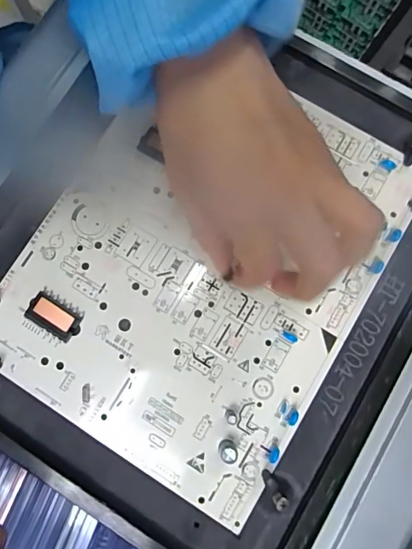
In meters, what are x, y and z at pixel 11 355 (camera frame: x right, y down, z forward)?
(-0.126, 0.051, 0.279)

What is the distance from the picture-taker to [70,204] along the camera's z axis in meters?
0.288

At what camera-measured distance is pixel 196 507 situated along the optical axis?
0.908ft

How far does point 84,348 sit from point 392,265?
0.687ft

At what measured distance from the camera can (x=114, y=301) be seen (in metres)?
0.285

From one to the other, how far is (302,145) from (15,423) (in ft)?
0.777

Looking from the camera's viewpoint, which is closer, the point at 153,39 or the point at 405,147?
the point at 153,39

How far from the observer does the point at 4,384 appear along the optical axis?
0.908 feet

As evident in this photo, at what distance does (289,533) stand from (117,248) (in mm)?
199

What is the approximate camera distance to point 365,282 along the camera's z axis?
29.3 cm

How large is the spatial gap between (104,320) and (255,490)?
0.457ft

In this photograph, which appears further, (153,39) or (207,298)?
(207,298)

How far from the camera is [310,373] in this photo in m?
0.287

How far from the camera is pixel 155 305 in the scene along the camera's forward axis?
11.25 inches

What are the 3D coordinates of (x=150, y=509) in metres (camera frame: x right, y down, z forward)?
(-0.034, 0.142, 0.277)

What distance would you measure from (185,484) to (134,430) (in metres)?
0.044

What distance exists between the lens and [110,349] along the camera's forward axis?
28.2cm

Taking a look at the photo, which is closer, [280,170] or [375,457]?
[280,170]

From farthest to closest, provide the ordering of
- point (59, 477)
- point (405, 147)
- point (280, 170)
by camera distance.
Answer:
point (405, 147), point (59, 477), point (280, 170)

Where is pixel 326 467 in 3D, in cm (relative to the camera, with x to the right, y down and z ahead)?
(7.1, 11.4, 27.6)

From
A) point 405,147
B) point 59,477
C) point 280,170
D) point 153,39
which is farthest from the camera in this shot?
point 405,147

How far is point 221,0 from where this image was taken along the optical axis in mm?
161
